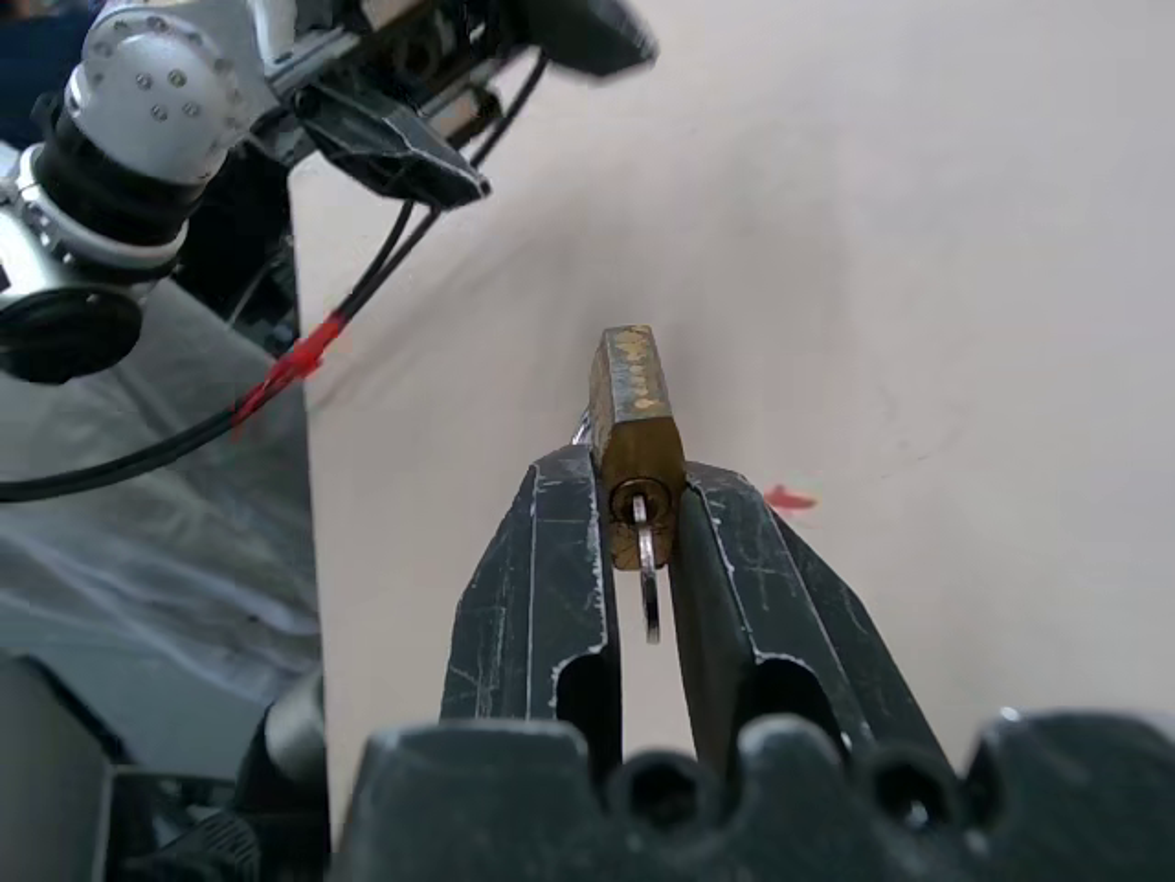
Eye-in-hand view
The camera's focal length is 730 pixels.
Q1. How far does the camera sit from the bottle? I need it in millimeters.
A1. This image doesn't seem to have a bottle in it.

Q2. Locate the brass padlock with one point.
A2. (637,429)

